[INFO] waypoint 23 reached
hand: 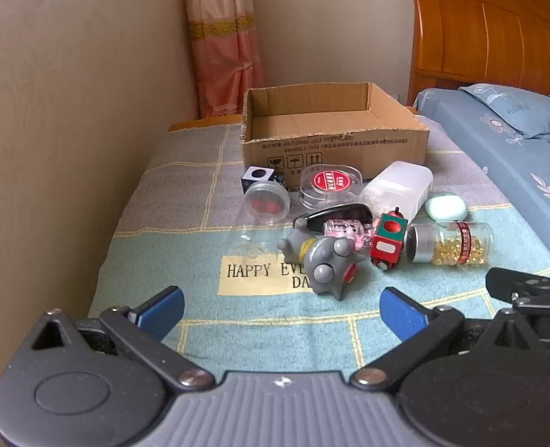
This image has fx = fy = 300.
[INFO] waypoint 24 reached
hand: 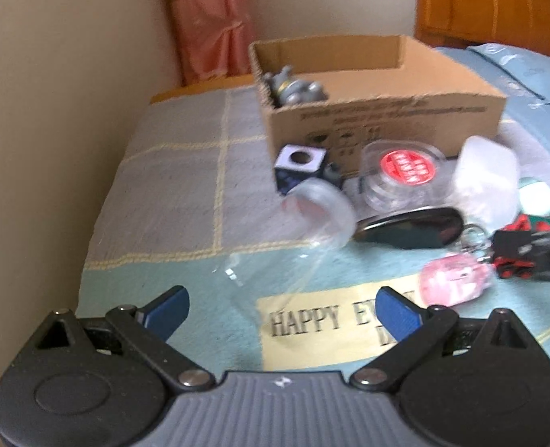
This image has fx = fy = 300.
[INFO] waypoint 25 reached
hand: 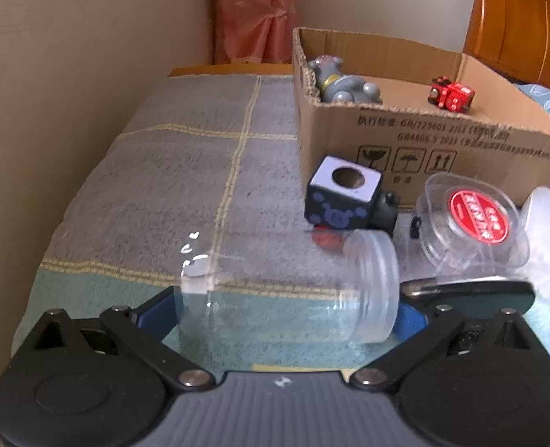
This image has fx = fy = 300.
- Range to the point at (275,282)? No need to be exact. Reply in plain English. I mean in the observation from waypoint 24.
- 0.21 m from the camera.
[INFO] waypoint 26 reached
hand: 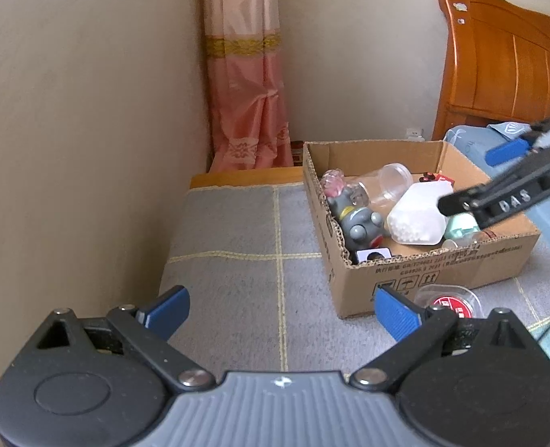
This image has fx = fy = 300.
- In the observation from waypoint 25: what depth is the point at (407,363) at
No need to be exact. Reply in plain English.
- The point at (407,363) sits about 0.06 m away.
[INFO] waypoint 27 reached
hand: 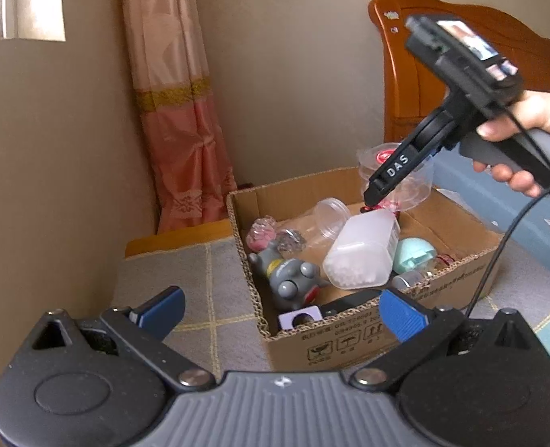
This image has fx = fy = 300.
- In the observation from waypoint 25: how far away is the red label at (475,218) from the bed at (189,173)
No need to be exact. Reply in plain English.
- That's roughly 0.20 m.
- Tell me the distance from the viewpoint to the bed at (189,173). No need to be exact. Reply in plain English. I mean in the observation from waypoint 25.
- Depth: 0.22 m.
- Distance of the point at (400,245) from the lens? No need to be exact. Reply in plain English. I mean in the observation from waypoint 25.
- Approximately 0.18 m.
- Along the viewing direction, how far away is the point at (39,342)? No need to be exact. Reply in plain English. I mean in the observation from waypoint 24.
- It's 0.07 m away.
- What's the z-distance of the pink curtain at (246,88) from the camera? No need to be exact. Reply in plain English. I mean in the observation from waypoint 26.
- Depth: 0.82 m.
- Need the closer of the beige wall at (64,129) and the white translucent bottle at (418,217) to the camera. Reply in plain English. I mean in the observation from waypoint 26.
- I'd say the beige wall.
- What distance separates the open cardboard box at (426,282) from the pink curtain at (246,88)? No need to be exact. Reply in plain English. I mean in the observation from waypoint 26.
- That's roughly 0.75 m.
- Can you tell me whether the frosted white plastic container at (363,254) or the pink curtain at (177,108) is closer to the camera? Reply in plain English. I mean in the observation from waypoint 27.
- The frosted white plastic container is nearer the lens.
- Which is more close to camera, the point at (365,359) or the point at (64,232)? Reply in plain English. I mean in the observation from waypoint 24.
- Going with the point at (365,359).
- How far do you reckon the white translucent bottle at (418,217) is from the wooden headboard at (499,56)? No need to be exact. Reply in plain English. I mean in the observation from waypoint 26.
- About 1.18 m.
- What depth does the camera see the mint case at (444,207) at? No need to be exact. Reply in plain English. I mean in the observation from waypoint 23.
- Approximately 0.32 m.
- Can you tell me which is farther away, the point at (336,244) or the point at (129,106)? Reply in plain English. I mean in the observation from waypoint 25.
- I think the point at (129,106).
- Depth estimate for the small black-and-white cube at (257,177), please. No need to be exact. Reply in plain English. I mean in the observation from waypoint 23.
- 0.36 m or so.
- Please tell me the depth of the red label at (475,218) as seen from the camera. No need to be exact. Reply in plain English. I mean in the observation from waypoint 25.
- It's 0.15 m away.
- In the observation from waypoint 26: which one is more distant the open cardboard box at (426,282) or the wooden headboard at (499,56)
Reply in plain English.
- the wooden headboard
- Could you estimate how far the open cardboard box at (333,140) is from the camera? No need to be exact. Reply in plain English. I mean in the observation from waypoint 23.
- 0.35 m.
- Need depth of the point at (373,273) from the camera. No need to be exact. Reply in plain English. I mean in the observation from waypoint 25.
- Depth: 0.11 m.
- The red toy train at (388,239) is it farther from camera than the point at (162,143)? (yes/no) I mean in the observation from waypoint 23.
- No.
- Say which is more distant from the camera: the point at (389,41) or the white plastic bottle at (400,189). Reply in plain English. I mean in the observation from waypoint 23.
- The point at (389,41) lies farther out.
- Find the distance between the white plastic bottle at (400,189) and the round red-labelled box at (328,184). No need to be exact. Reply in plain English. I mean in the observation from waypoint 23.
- About 0.08 m apart.
